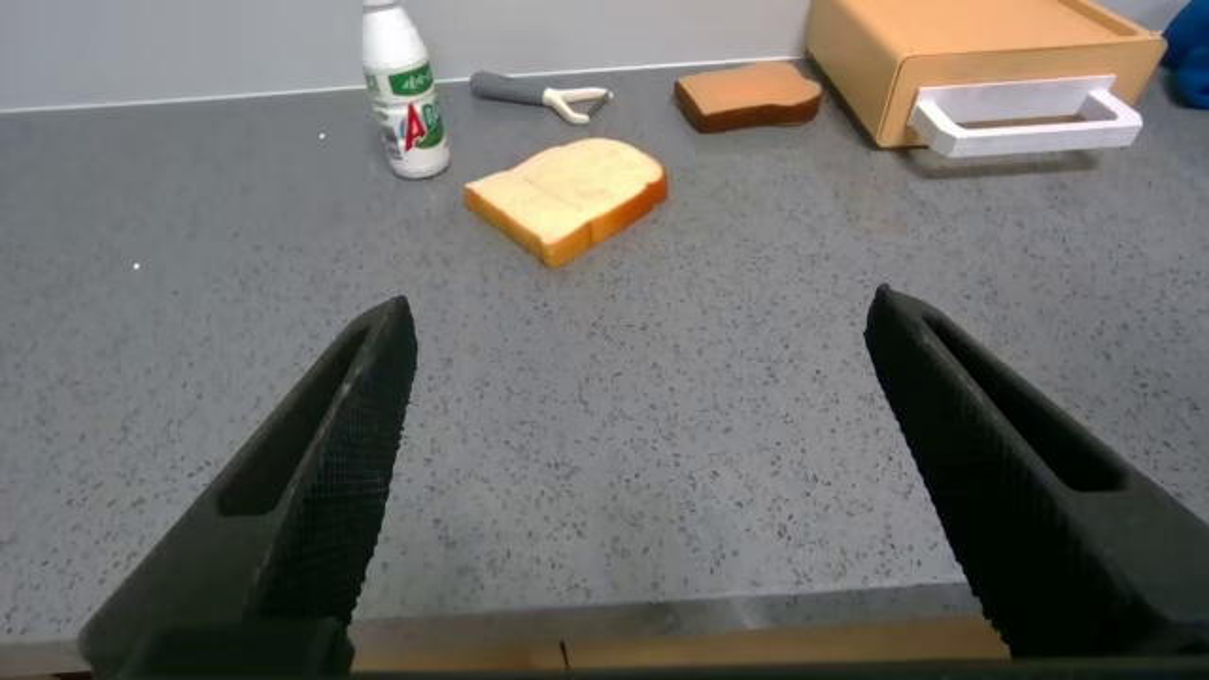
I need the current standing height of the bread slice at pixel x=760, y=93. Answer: 2.3cm
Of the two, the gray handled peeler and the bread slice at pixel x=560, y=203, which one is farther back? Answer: The gray handled peeler
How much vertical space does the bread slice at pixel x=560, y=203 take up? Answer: 2.2cm
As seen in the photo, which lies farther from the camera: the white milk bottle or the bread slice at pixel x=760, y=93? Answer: The bread slice
